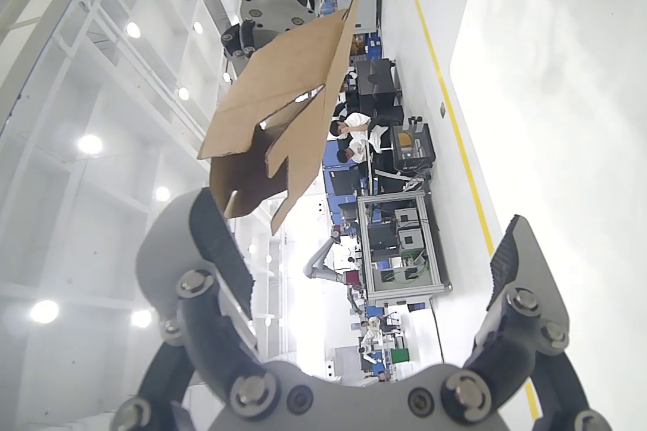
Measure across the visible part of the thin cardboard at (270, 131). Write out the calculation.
Real size ≈ 16.0 cm
Opposite edges: (237, 216), (314, 19)
Size in pixels = √((314 - 237)² + (216 - 19)²) = 212 px
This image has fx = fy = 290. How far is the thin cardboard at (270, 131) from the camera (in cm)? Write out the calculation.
Distance from the camera = focal length × real size / size in pixels = 290 × 16.0 / 212 = 21.9 cm
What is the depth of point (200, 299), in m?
0.074
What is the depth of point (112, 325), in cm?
467.5
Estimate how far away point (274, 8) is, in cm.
26.3
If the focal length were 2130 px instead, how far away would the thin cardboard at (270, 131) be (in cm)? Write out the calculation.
Distance from the camera = focal length × real size / size in pixels = 2130 × 16.0 / 212 = 160.8 cm
